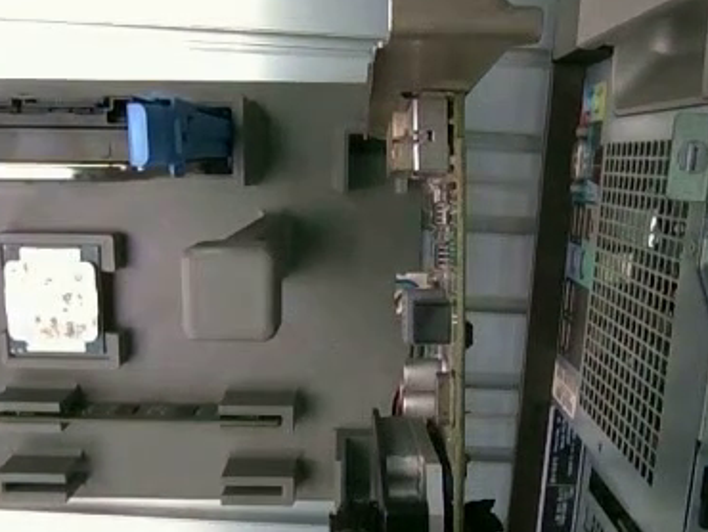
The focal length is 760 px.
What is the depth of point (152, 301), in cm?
37.2
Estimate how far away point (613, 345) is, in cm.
28.8
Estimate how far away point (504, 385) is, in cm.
38.8
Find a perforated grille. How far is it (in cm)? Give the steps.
Pixel: (643, 226)
Edges: (618, 447), (650, 140)
Size in pixels = sqrt((650 - 618)^2 + (447 - 140)^2) = 309 px
True size ≈ 11.1 cm
Depth = focal length * true size / size in pixels = 760 * 11.1 / 309 = 27.3 cm
